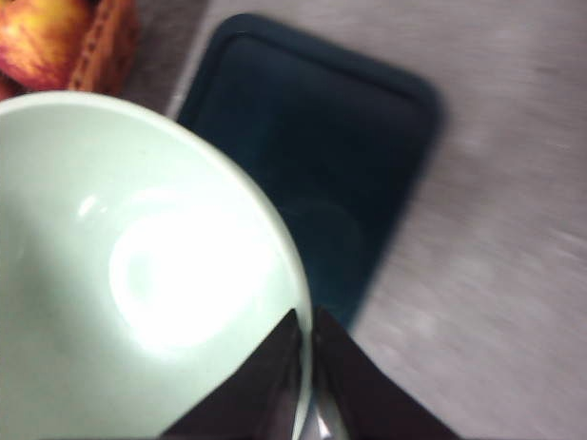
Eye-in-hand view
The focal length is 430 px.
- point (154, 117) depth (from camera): 11 centimeters
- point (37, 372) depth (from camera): 17 centimeters
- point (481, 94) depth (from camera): 25 centimeters
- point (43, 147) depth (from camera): 14 centimeters
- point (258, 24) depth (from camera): 28 centimeters
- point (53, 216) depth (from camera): 16 centimeters
